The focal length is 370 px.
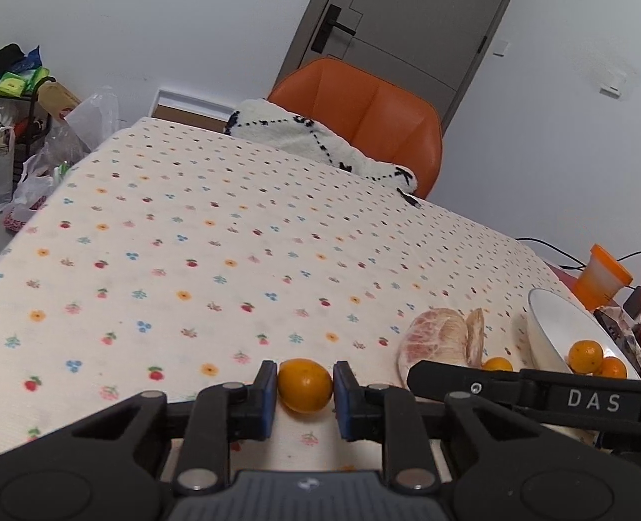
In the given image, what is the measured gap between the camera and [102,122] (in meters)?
1.173

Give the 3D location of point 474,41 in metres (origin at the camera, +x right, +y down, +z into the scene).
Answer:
(0.765, -1.092, 1.498)

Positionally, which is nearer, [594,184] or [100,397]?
[100,397]

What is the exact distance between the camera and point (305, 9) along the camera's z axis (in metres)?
1.328

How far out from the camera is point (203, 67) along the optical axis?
4.560 ft

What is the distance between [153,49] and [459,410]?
5.551 ft

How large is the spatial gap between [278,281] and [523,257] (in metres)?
0.509

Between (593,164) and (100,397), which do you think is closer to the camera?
(100,397)

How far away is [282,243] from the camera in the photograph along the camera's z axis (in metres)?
0.280

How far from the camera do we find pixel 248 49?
4.547 feet

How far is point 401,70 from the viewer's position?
5.084ft

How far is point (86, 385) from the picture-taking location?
0.123 m

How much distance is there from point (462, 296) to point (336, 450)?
9.20 inches

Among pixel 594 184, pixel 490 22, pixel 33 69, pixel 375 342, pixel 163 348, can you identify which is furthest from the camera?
pixel 490 22

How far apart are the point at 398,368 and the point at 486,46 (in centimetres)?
189.0

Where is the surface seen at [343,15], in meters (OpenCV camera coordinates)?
(0.105, -1.059, 1.358)

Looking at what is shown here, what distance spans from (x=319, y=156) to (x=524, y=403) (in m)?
0.773

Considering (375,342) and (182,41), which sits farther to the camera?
(182,41)

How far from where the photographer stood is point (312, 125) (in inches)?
32.43

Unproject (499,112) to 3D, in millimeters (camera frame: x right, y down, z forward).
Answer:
(784, -656, 1413)

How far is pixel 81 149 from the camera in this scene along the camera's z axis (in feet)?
3.993

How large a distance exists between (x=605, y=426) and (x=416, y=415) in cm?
7.6

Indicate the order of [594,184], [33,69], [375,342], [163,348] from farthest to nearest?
1. [33,69]
2. [594,184]
3. [375,342]
4. [163,348]
